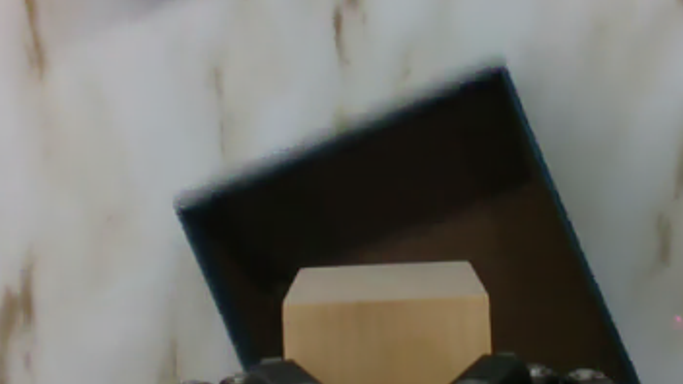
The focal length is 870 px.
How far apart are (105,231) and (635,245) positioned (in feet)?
0.842

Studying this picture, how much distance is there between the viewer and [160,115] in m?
0.428

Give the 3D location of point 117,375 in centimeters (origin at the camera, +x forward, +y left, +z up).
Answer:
(44.8, 10.9, -8.9)

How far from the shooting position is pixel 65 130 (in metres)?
0.433

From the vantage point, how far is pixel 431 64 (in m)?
0.414

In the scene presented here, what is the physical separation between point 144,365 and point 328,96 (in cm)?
16.0

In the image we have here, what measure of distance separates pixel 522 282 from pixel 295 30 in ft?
0.536

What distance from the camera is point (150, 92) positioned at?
16.80 inches

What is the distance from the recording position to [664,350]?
16.71 inches

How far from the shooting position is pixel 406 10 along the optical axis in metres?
0.411

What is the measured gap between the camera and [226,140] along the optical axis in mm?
427

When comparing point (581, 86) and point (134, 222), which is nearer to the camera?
point (581, 86)

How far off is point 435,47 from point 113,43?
0.505 ft

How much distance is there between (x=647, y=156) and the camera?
1.350 feet

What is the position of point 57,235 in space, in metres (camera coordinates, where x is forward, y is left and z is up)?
(0.440, 0.137, -0.021)

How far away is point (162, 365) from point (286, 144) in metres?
0.125

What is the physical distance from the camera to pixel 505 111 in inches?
16.16

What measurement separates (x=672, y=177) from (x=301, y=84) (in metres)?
0.184

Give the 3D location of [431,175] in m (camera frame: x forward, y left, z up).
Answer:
(0.419, -0.043, 0.008)
